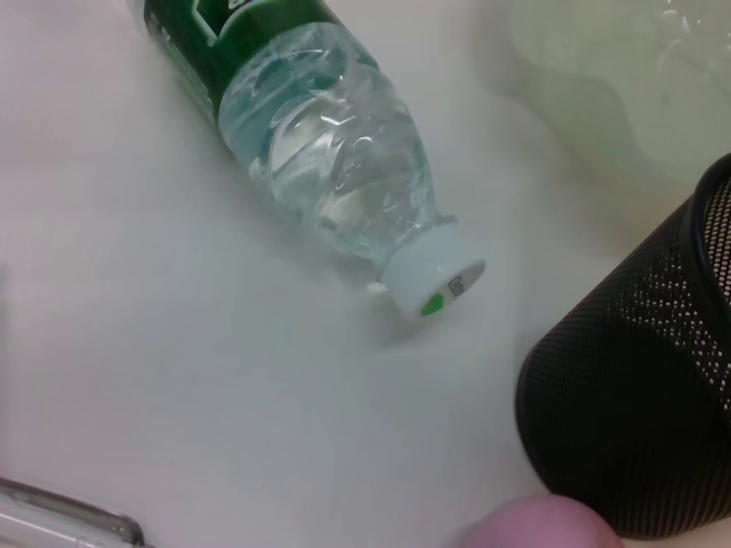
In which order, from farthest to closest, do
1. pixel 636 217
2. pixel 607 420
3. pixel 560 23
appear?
pixel 560 23 > pixel 636 217 > pixel 607 420

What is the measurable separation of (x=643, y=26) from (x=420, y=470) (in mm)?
271

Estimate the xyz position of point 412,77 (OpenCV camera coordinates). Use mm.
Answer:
(18, -91, 318)

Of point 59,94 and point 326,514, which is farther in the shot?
point 59,94

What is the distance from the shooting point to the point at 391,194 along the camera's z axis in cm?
22.3

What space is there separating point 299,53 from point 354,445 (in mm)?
128

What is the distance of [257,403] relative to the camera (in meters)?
0.221

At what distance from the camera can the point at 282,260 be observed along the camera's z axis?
0.251 metres

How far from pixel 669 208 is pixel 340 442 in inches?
7.48

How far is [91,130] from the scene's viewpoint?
26.0cm

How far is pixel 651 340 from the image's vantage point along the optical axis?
0.570 ft

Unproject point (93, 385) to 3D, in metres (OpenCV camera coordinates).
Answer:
(-0.085, 0.033, 0.211)

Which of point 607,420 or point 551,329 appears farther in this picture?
point 551,329

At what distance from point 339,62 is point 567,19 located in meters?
0.175

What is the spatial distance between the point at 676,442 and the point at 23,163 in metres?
0.227

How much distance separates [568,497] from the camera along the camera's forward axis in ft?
0.733

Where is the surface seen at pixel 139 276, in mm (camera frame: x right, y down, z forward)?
(-78, 0, 234)

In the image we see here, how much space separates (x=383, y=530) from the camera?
0.687 ft

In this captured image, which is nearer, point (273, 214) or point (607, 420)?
point (607, 420)

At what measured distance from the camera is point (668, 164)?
1.069 feet

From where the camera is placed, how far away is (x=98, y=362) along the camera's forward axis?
0.215 metres

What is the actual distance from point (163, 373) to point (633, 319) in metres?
0.140

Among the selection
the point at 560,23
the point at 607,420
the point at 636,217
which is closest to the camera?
the point at 607,420
